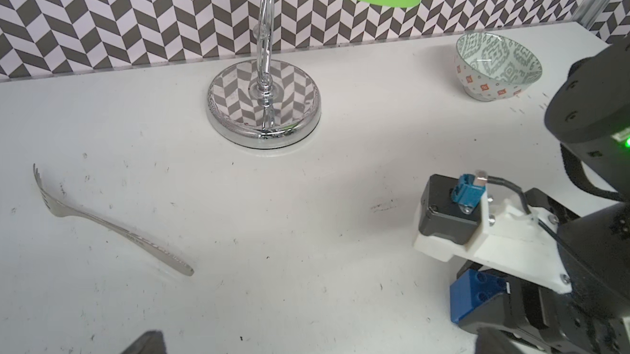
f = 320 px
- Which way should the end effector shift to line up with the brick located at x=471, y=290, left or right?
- right
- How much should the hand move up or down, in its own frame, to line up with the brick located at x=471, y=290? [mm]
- 123 millimetres down
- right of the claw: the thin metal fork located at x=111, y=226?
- nope
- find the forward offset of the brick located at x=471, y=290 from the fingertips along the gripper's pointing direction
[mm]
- 123 millimetres
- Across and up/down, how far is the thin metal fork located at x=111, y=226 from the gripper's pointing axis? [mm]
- 174 millimetres to the left, then 101 millimetres down
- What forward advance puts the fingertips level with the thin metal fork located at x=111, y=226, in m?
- 0.17 metres
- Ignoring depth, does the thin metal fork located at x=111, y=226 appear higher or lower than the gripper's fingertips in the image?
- higher
